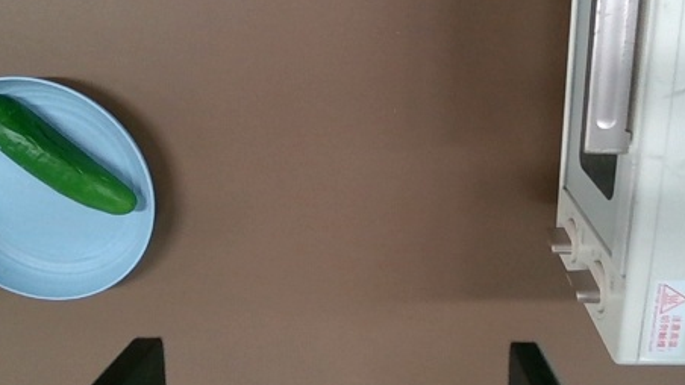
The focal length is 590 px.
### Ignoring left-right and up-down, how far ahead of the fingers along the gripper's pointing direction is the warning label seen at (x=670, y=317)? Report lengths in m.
Around 0.204 metres forward.

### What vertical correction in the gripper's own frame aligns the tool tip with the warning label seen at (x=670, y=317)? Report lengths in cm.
Move 8.5 centimetres down.

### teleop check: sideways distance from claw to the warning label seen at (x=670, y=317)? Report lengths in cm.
I'd say 19.0 centimetres right.

